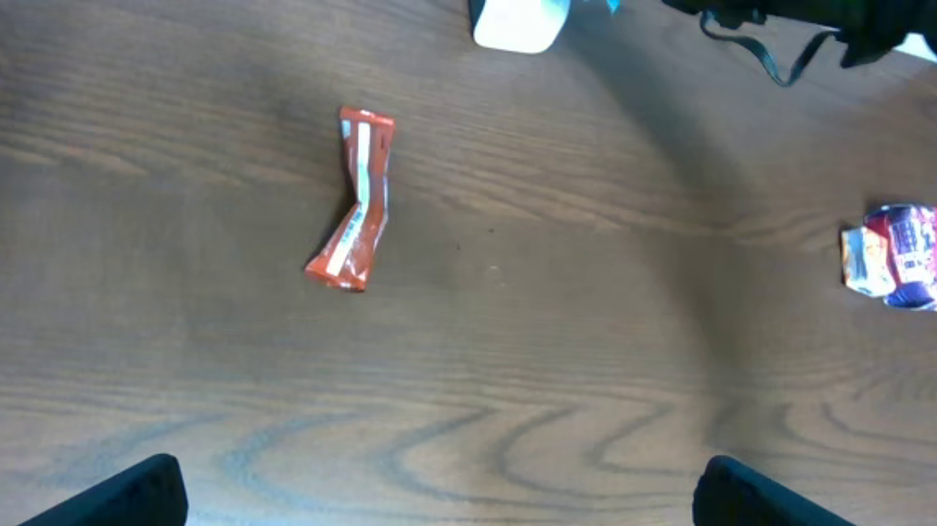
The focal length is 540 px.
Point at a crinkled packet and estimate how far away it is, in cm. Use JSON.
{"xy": [901, 252], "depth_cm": 62.3}
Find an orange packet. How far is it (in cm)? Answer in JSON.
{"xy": [342, 263], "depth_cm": 43.1}
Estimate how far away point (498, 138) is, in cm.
53.0
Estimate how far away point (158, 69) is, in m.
0.437
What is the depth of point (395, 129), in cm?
49.5
